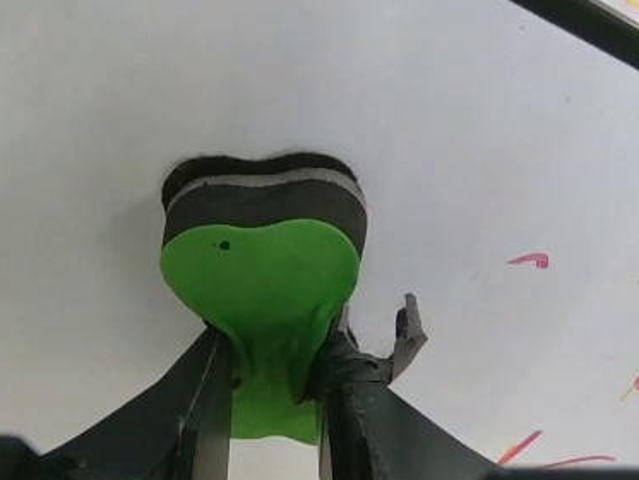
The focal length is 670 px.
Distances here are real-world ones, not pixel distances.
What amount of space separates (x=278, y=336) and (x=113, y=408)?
85 millimetres

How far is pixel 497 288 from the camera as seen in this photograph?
0.522 ft

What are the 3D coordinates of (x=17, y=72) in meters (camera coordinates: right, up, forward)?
(-0.054, 0.030, 0.119)

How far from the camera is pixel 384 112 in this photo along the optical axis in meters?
0.128

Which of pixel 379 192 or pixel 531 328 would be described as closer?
pixel 379 192

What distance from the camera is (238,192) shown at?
12.0cm

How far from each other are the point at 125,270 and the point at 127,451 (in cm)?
8.0

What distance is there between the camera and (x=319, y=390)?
0.131 metres

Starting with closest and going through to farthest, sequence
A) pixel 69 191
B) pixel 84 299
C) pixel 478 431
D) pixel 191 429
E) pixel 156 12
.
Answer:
pixel 191 429 → pixel 156 12 → pixel 69 191 → pixel 84 299 → pixel 478 431

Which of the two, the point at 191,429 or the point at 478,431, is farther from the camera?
the point at 478,431

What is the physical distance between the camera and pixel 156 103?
0.418 ft

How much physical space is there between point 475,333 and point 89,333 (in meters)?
0.097

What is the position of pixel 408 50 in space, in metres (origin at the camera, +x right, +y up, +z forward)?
(0.016, 0.033, 0.120)

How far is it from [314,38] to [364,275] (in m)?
0.056

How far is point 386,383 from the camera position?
11.6 centimetres

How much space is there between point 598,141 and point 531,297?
4.2 cm

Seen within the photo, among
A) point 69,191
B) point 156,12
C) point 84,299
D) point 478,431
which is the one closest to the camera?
point 156,12

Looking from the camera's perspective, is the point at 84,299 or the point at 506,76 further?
the point at 84,299

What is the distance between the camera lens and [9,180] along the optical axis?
13.4cm

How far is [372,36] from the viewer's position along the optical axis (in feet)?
0.389

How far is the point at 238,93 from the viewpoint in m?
0.127

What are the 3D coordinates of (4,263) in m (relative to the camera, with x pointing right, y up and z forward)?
(-0.072, -0.005, 0.148)

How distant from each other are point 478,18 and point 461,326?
78 mm
